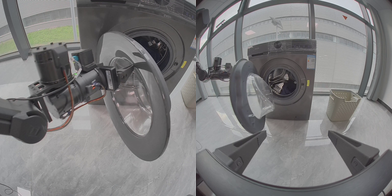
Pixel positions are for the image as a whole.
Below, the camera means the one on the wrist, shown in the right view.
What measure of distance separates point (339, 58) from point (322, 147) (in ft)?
4.803

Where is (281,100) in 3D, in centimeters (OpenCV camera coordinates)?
(-12.8, 2.1, 66.4)

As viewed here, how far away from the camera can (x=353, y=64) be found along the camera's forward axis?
3.323ft

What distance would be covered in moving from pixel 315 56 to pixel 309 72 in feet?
0.448

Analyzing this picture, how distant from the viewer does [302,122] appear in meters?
0.774

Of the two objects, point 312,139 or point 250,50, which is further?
point 312,139

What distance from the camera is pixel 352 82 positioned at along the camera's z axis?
1.232 meters

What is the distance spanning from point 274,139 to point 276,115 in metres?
0.282

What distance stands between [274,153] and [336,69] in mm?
1621

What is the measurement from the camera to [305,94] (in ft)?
2.004

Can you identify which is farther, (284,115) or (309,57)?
(284,115)

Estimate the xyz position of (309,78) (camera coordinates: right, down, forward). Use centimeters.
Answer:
(12.7, -16.5, 53.4)

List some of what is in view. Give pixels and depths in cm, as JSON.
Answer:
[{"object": "machine", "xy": [285, 78], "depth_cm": 60.9}]

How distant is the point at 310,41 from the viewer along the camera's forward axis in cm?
38.8

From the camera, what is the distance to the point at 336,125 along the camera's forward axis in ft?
2.250

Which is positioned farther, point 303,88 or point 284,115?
point 284,115

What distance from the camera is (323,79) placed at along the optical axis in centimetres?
125.3

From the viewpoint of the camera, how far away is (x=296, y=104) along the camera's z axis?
26.43 inches
